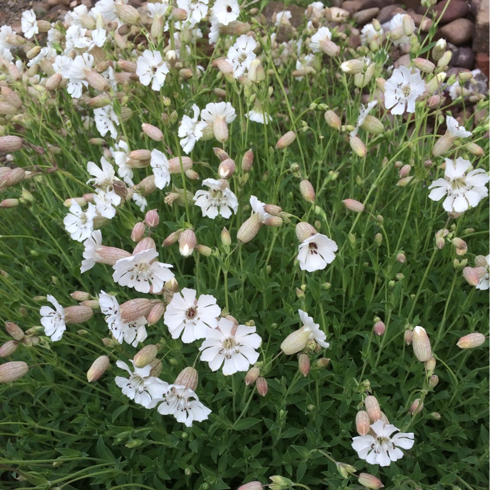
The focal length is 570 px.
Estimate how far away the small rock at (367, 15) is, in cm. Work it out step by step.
Endpoints: (354, 21), (379, 10)
Actual size ≈ 3.2 cm
Apparent size = √((379 - 354)² + (21 - 10)²) = 27 px
Depth = focal length · actual size / apparent size = 570 · 3.2 / 27 = 67.6 cm
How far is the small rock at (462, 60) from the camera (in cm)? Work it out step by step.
Endpoints: (451, 60), (475, 60)
Actual size ≈ 2.6 cm
Apparent size = 475 - 451 = 24 px
Depth = focal length · actual size / apparent size = 570 · 2.6 / 24 = 61.8 cm
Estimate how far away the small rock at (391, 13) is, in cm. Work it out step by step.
Endpoints: (377, 18), (401, 6)
Actual size ≈ 3.1 cm
Apparent size = √((401 - 377)² + (18 - 6)²) = 27 px
Depth = focal length · actual size / apparent size = 570 · 3.1 / 27 = 65.4 cm
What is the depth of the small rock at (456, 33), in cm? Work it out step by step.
Endpoints: (438, 31), (473, 31)
Actual size ≈ 3.8 cm
Apparent size = 473 - 438 = 35 px
Depth = focal length · actual size / apparent size = 570 · 3.8 / 35 = 61.9 cm
